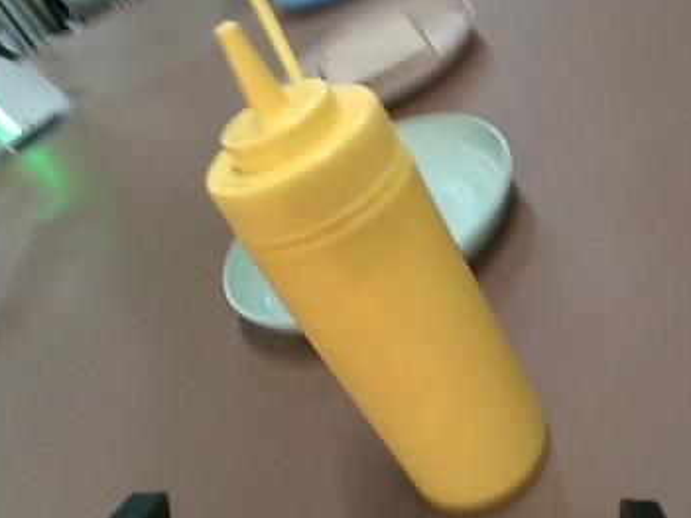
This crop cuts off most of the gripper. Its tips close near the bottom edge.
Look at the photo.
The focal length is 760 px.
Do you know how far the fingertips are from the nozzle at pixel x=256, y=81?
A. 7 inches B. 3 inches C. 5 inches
C. 5 inches
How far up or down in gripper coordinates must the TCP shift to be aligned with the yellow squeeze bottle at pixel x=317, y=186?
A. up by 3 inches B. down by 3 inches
A. up by 3 inches
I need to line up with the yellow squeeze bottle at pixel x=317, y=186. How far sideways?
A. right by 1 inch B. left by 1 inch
B. left by 1 inch
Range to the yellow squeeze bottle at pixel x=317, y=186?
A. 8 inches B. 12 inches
A. 8 inches
